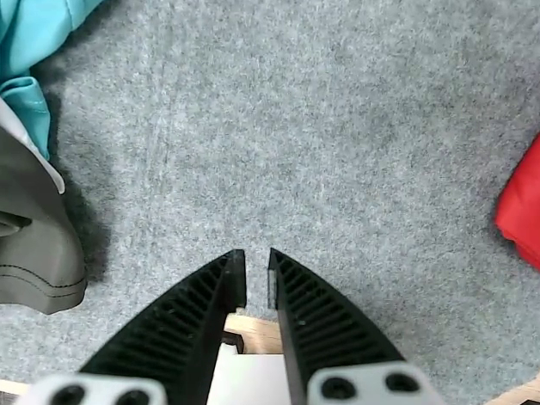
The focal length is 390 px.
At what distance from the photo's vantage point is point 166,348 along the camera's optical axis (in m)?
0.088

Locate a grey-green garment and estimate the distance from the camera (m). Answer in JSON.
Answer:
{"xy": [30, 237], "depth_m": 0.214}

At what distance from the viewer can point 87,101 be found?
0.700 feet

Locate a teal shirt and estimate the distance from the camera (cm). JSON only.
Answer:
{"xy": [37, 31], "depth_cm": 18.0}

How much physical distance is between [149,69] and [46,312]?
0.150m

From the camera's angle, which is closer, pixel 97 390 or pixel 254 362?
pixel 97 390

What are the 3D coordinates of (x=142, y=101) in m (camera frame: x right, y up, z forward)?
(-0.070, 0.056, 0.214)

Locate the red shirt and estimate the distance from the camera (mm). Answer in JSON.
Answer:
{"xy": [524, 210], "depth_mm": 213}

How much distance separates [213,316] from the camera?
107 mm

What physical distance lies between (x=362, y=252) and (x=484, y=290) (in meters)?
0.083

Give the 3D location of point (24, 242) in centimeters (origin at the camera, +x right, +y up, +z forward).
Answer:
(-13.7, -2.2, 21.6)

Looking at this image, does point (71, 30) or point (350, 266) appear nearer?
point (71, 30)

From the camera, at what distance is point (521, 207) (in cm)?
21.3

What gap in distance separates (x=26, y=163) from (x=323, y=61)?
16.1 cm

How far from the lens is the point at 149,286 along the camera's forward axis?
0.827ft

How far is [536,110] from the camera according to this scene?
0.217 metres

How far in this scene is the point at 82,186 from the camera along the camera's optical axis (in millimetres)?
230

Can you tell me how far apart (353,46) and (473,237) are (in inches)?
5.32

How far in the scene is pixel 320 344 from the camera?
3.48 inches
